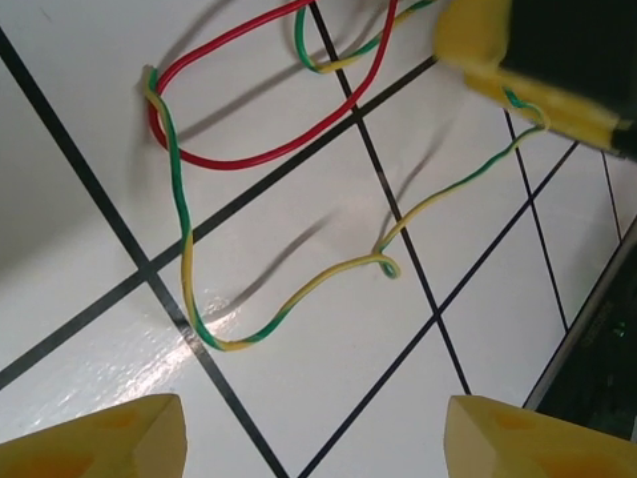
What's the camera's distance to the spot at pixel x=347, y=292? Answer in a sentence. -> In camera coordinates, the spot at pixel x=347, y=292 has a depth of 20.5 cm.
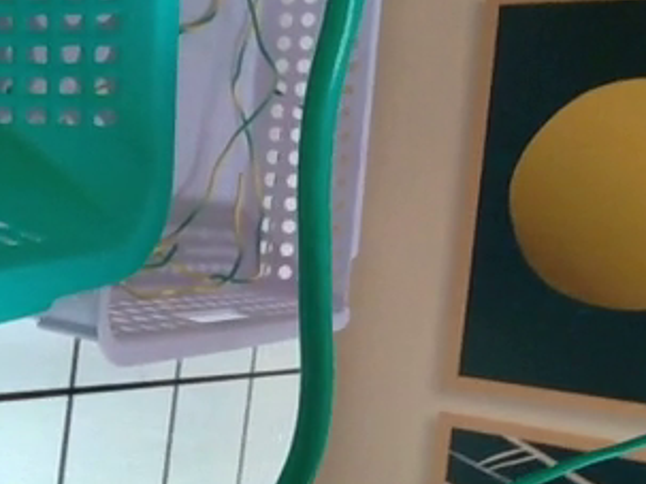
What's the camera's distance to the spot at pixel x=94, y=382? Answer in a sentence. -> In camera coordinates, the spot at pixel x=94, y=382 has a depth of 43.3 cm.
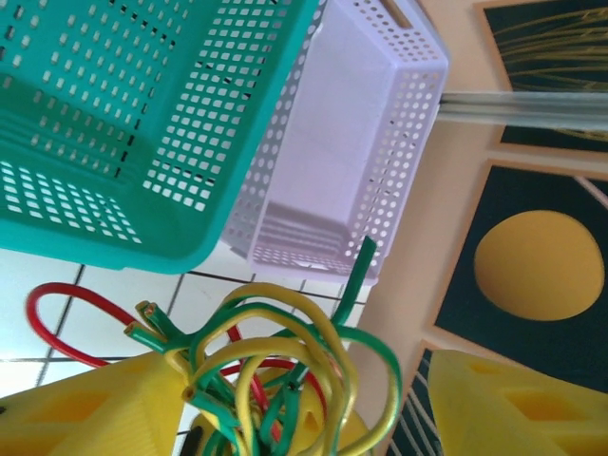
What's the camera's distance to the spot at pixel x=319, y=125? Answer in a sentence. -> In camera coordinates, the spot at pixel x=319, y=125 has a depth of 48.4 cm.
